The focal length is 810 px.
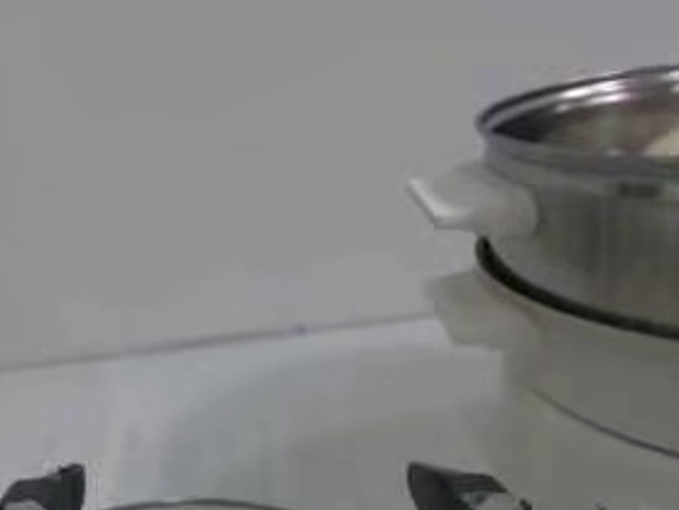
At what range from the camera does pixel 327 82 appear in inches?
27.40

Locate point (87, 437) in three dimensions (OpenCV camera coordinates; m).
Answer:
(-0.194, 0.140, 0.594)

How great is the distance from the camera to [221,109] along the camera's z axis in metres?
0.688

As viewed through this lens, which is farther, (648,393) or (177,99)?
(177,99)

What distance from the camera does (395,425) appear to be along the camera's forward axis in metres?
0.584

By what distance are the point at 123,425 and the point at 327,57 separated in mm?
346

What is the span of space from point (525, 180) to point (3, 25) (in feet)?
1.543

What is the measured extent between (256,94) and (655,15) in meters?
0.338

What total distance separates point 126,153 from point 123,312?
5.84 inches

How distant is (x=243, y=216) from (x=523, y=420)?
0.355m

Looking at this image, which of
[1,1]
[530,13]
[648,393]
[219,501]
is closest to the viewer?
[648,393]

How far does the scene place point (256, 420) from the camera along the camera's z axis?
60.4cm

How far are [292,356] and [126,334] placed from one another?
16.1cm

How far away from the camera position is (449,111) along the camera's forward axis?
2.360 feet

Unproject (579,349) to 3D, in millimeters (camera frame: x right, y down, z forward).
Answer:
(105, 43, 379)

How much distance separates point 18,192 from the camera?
681 mm

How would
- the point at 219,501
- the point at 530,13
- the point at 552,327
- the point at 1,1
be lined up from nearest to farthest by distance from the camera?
the point at 552,327, the point at 219,501, the point at 1,1, the point at 530,13

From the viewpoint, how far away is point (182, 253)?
0.720 m

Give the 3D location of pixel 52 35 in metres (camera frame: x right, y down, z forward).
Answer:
(-0.239, -0.183, 0.649)

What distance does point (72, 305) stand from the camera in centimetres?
71.8

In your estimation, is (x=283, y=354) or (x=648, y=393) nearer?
(x=648, y=393)

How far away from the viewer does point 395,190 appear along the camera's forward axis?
2.404ft

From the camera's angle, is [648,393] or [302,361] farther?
[302,361]
